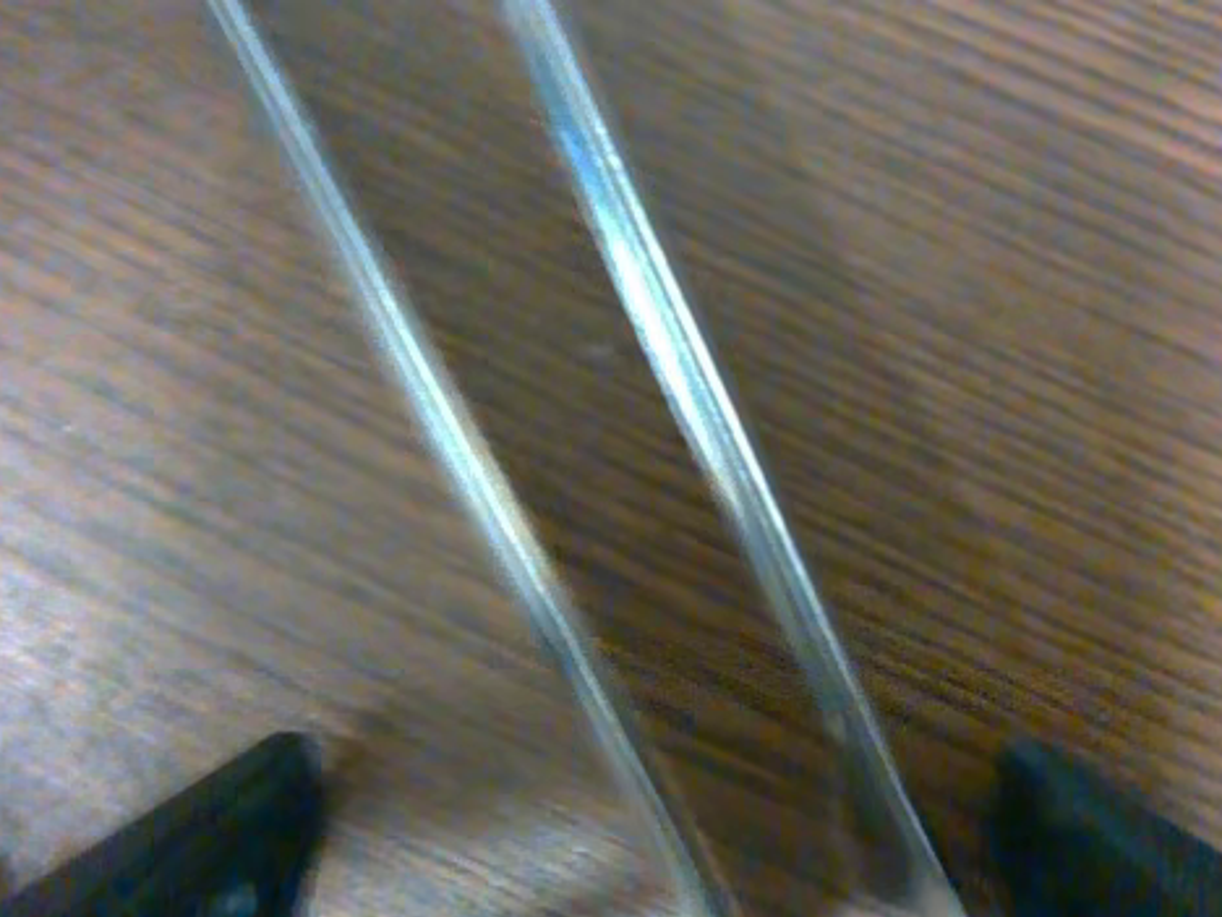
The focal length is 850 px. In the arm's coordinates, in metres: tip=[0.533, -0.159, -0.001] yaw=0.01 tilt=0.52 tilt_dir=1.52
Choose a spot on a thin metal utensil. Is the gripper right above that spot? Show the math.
Thin metal utensil: pixel (455, 440)
Spot straight below the gripper: (644, 766)
Gap right in the image ≈ -0.024 m
Gap up in the image ≈ 0.038 m
Image right, in the arm's axes = (cos(yaw), sin(yaw)) = (cos(0.01), sin(0.01)) = (1.000, 0.010)
Image up, in the arm's axes = (-sin(yaw), cos(yaw)) = (-0.010, 1.000)
Move = gap right · image right + gap up · image up = -0.024 · (1.000, 0.010) + 0.038 · (-0.010, 1.000) = (-0.024, 0.038) m
New position = tip + move = (0.533, -0.159) + (-0.024, 0.038) = (0.509, -0.121) m
Distance to move = √((-0.024)² + 0.038²) = 0.045 m
Lined up (within 0.02 m)? 0.045 ≥ 0.02, so no
